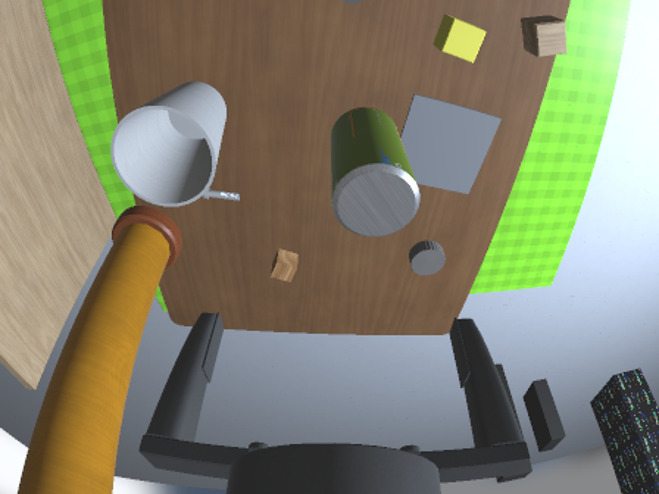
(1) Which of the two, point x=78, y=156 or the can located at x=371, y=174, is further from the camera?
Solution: point x=78, y=156
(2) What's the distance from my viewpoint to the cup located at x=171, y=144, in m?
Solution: 0.354 m
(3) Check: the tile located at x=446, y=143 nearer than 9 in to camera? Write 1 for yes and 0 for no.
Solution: 0
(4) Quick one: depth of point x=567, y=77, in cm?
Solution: 32.8 cm
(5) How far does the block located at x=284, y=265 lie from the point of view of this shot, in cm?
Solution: 46.0 cm
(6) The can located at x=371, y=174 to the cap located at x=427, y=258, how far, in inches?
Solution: 8.8 in
